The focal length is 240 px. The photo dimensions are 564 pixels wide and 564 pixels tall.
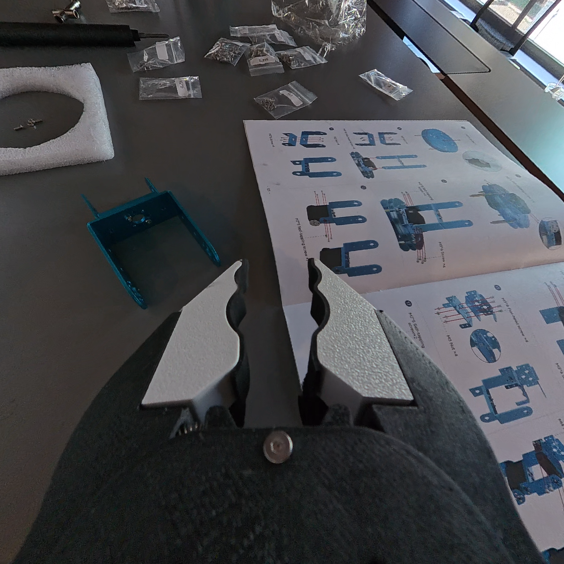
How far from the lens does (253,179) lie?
21.5 centimetres

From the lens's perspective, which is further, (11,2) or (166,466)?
(11,2)

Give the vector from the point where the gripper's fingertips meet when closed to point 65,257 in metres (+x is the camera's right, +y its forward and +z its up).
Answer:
(-0.148, 0.010, 0.004)

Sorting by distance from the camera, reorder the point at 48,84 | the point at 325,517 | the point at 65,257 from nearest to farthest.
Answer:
the point at 325,517 → the point at 65,257 → the point at 48,84

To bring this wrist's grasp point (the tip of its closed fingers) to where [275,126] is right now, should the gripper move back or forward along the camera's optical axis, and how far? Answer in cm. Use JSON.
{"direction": "forward", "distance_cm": 9.6}

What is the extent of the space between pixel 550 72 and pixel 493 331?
380.4 cm

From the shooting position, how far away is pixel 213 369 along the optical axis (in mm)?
71

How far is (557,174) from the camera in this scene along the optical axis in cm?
28.0

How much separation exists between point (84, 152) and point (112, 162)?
0.02 m

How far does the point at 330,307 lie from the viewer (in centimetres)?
9.5

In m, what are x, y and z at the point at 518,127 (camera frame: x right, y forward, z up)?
(0.313, 0.313, 0.204)

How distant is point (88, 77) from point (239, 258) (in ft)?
0.76

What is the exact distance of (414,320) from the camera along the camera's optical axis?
17.5 centimetres

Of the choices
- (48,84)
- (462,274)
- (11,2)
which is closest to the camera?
(462,274)

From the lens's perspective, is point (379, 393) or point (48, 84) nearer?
point (379, 393)

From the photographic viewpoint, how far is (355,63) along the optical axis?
324mm

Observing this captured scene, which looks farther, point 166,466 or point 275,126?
point 275,126

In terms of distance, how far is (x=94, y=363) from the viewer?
140 mm

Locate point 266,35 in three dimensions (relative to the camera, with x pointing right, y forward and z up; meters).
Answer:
(-0.020, 0.313, 0.326)

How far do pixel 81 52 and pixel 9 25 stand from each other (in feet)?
0.19

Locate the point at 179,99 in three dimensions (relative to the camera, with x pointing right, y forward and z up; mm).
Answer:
(-107, 248, 191)

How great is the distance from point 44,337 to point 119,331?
0.04m

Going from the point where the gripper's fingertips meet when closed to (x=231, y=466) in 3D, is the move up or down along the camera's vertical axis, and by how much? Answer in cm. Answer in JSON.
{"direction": "down", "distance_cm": 5.0}

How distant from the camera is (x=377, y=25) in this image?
1.265ft

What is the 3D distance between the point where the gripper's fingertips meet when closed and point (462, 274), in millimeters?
160

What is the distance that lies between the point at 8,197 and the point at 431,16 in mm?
686

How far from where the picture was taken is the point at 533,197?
0.749 feet
